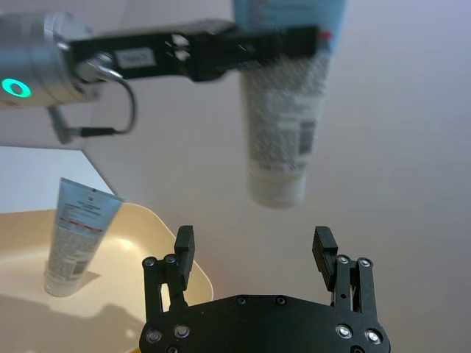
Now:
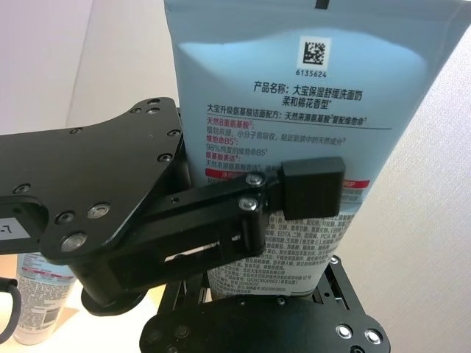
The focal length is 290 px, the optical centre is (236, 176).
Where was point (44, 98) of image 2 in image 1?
hidden
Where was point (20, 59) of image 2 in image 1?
hidden
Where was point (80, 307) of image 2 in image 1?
[101, 273]
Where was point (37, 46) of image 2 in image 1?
hidden
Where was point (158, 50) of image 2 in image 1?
hidden
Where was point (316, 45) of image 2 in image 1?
out of view
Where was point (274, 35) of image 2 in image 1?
out of view
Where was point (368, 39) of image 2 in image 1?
out of view
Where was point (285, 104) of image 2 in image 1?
out of view
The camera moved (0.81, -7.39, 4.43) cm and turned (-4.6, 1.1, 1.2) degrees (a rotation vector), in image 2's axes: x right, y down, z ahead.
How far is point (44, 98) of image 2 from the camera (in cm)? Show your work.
Match in image 1: hidden, so can't triangulate
Depth ≈ 62.7 cm
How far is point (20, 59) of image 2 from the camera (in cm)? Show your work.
Match in image 1: hidden, so can't triangulate
Depth ≈ 55.5 cm
